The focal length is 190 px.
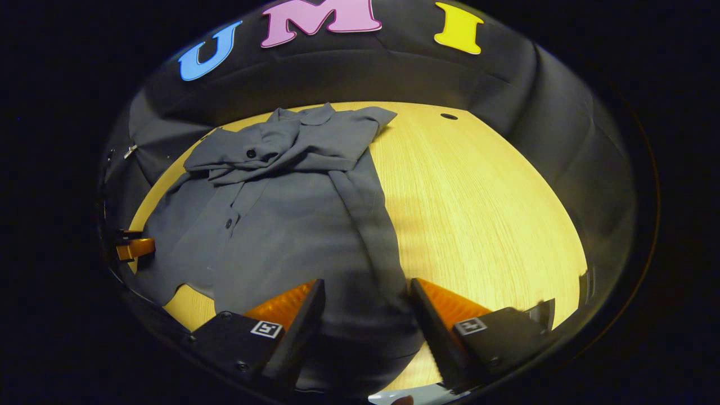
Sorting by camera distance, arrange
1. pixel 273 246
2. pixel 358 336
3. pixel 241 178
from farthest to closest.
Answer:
pixel 241 178
pixel 273 246
pixel 358 336

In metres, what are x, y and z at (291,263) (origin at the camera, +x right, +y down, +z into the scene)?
(-0.067, 0.062, 0.158)

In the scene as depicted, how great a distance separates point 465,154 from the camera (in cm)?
28.9

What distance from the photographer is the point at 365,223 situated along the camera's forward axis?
182mm

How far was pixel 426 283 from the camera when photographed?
0.405 ft

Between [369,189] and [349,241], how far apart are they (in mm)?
80

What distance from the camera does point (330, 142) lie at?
25.6 centimetres

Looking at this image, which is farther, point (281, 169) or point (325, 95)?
point (325, 95)

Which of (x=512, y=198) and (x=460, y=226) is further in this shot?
(x=512, y=198)

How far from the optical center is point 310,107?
54.3 centimetres

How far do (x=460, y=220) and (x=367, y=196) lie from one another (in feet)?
0.379

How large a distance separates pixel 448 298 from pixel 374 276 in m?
0.068

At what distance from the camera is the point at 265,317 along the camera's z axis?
0.075 m

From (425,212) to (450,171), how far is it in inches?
4.31

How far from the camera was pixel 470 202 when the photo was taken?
0.673 feet

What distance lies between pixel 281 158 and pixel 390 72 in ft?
1.586

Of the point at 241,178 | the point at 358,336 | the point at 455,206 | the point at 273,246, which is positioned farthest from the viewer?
the point at 241,178

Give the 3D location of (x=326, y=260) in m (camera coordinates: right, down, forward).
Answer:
(-0.032, 0.056, 0.160)

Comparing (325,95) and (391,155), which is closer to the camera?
(391,155)

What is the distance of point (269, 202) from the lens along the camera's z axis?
215mm

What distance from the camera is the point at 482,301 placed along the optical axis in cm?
11.9

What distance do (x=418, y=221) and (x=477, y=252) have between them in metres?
0.077

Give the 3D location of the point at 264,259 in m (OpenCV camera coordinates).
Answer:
(-0.100, 0.060, 0.160)
